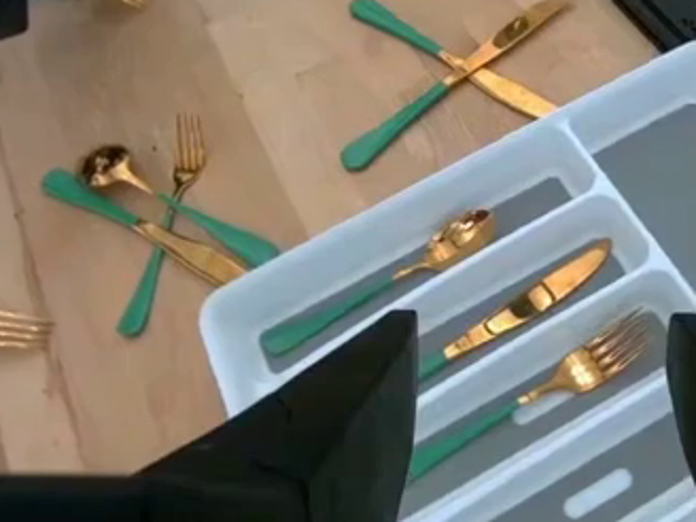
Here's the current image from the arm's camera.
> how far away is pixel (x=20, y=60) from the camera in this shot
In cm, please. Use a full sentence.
The z-distance from the camera to pixel (x=20, y=60) is 66 cm.
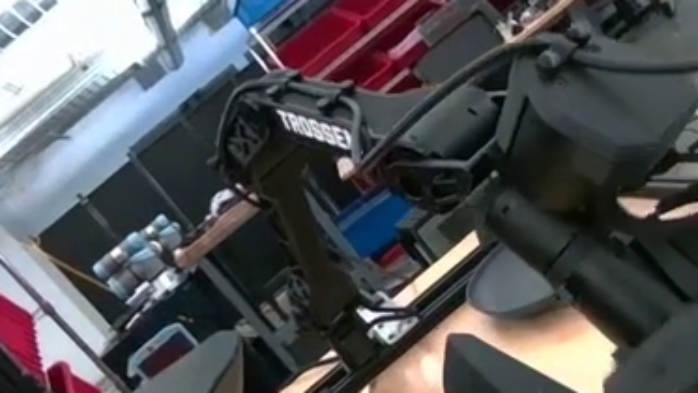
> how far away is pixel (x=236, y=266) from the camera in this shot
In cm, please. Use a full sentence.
The z-distance from the camera to pixel (x=236, y=266) is 302 cm.
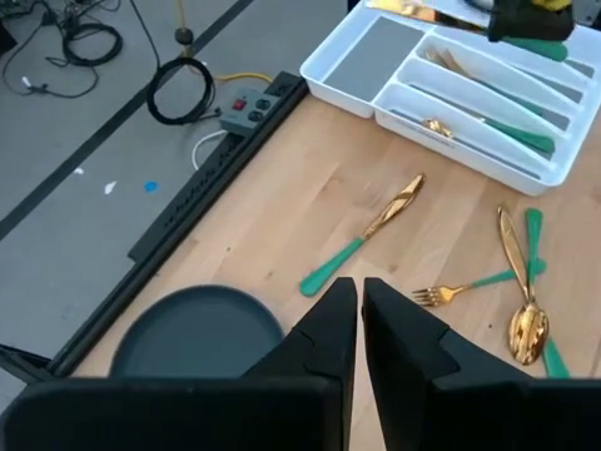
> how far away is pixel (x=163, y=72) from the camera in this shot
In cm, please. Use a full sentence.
The z-distance from the camera to pixel (x=163, y=72) is 156 cm.
